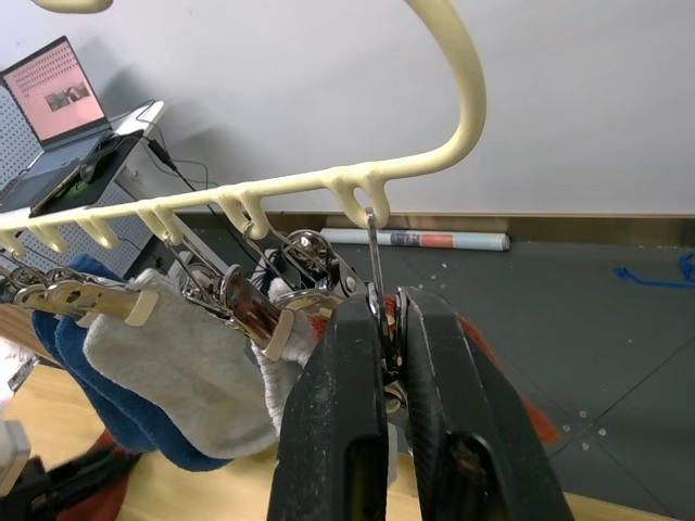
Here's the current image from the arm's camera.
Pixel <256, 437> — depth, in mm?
It's 328 mm away.

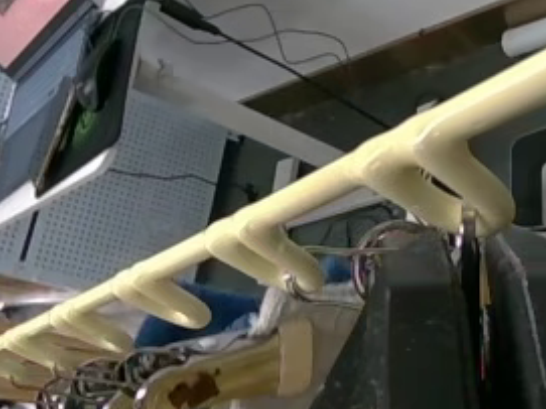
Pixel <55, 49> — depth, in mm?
It's 1331 mm away.

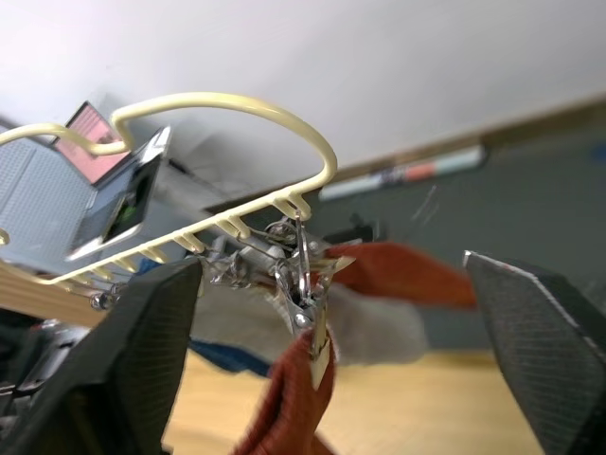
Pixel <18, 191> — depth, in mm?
It's 1393 mm away.

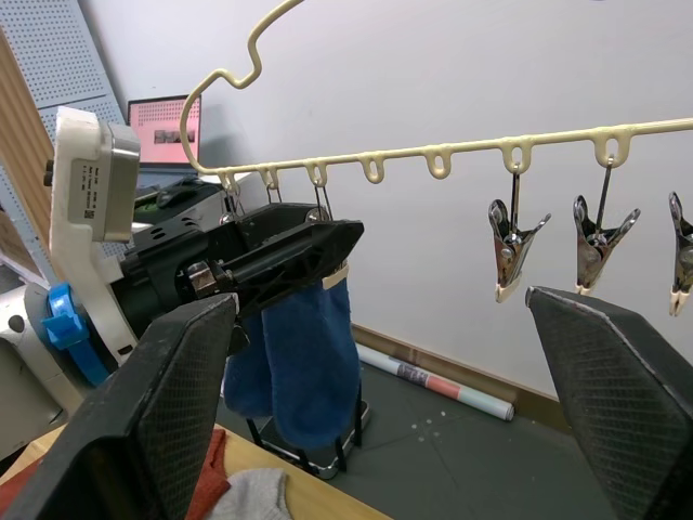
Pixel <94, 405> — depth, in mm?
It's 61 mm away.

